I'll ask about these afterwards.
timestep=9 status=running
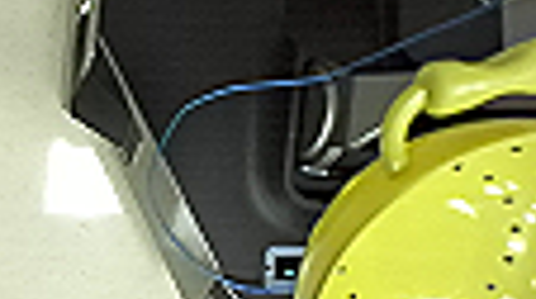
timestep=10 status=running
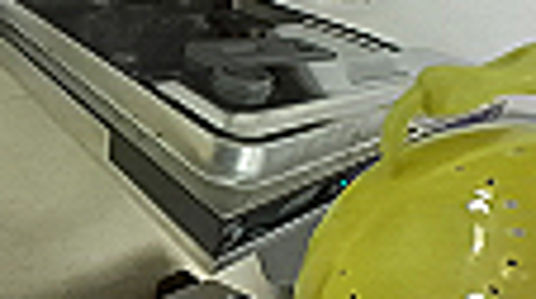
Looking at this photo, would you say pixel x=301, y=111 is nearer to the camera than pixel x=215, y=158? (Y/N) N.
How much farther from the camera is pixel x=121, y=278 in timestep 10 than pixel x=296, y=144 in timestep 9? 43.8 cm.
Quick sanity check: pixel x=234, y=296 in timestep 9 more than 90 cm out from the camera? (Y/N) N.
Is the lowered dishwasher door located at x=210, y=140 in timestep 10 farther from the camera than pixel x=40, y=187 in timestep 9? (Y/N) N.
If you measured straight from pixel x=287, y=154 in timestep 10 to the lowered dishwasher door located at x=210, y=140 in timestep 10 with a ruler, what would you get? 6.4 cm.
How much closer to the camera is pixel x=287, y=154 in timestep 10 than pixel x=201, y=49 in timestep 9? 13.8 cm.
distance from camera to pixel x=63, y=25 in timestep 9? 69.3 cm.
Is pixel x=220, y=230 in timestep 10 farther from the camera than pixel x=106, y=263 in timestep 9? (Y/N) N.
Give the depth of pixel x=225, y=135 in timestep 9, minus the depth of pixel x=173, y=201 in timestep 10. 16.2 cm.
